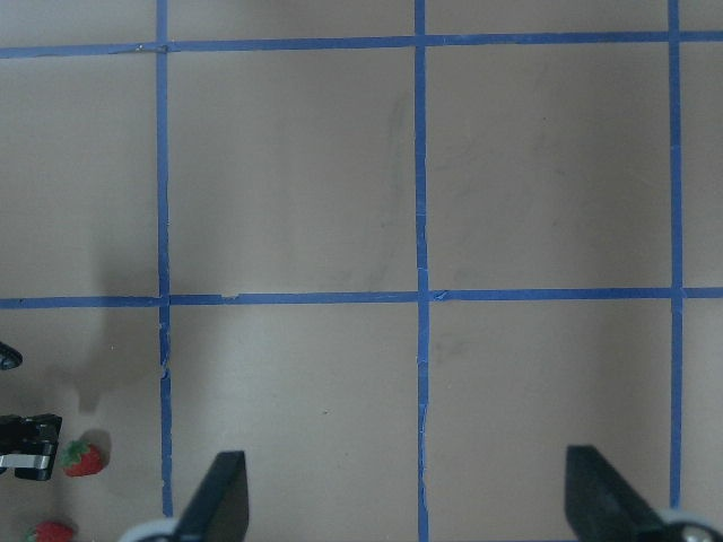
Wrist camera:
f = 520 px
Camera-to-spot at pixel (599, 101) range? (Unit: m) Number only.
0.481
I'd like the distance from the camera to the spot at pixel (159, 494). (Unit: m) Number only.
0.495
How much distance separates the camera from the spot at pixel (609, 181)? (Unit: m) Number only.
0.483
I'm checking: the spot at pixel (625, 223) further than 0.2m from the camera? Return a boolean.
True
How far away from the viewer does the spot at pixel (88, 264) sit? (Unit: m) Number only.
0.491
